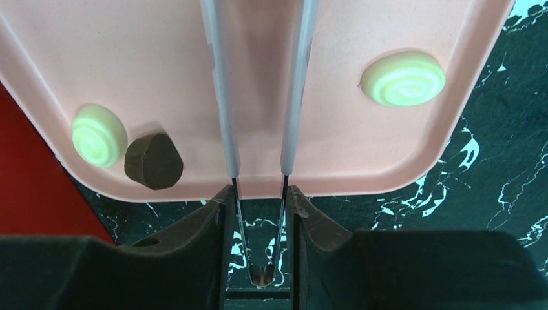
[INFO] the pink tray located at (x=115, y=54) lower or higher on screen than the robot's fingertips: higher
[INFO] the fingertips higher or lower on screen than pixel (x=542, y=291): higher
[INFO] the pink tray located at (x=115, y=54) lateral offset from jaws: 67 mm left
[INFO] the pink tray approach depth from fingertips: 41 mm
